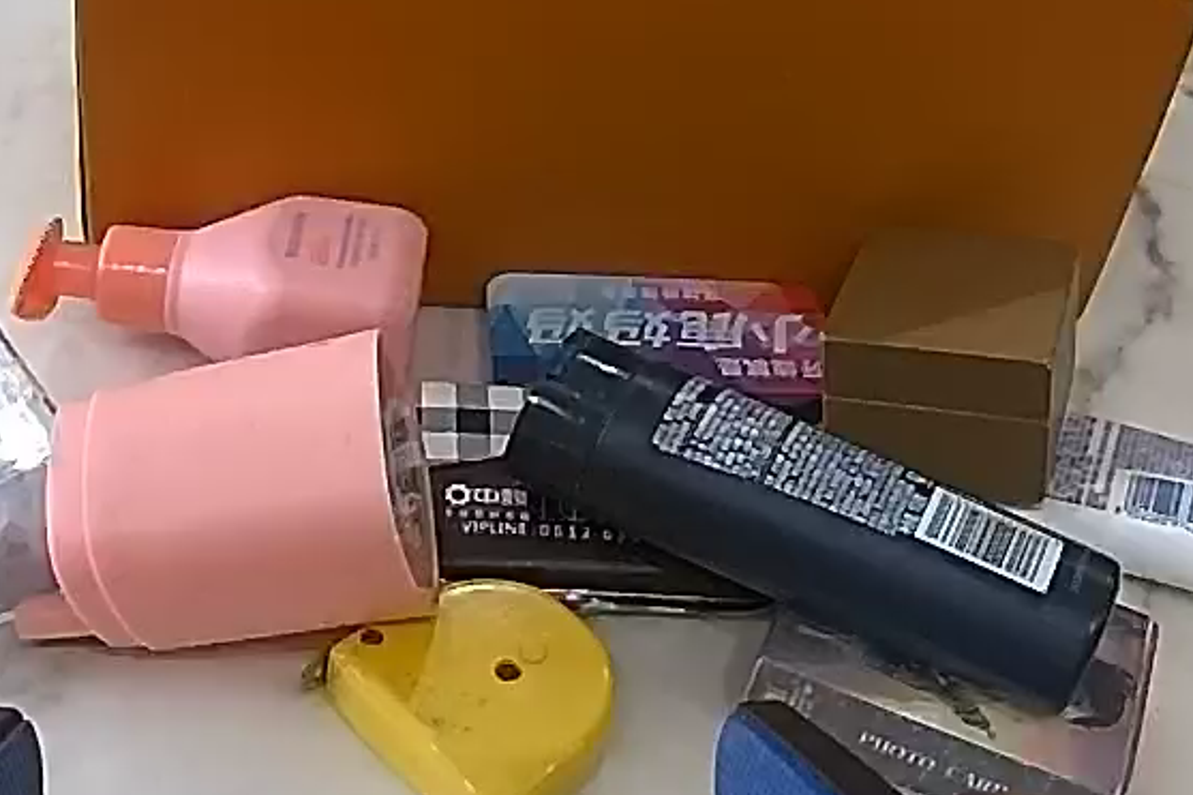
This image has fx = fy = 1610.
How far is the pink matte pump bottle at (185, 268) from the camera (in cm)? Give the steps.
True span ~ 9.9 cm
Opposite edges: (30, 252), (417, 294)
Apparent span = sqrt((417 - 30)**2 + (294 - 252)**2) = 389 px
Distance = focal length * true span / apparent span = 1610 * 9.9 / 389 = 41.0 cm
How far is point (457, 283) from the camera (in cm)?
43.4
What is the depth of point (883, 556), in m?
0.314
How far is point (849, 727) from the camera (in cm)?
32.4
